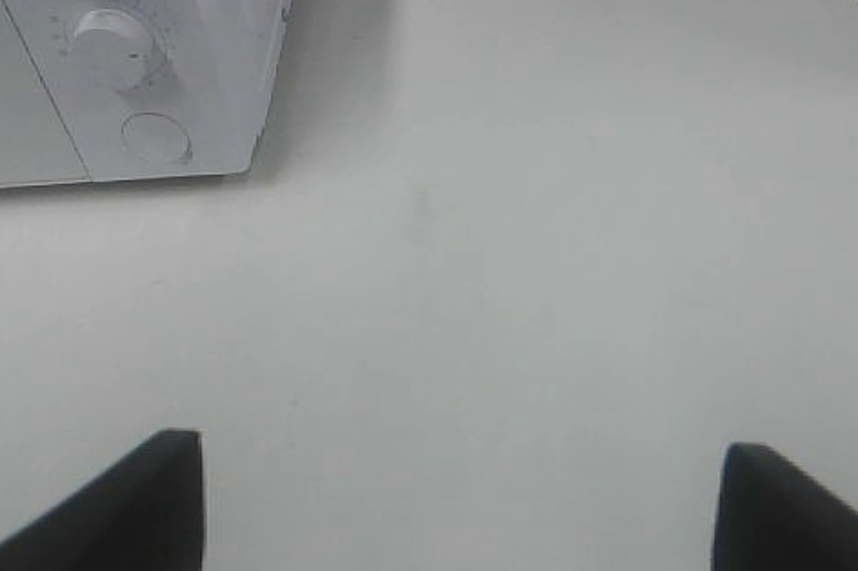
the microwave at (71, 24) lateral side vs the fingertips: left
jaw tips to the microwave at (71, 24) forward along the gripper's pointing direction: 373 millimetres
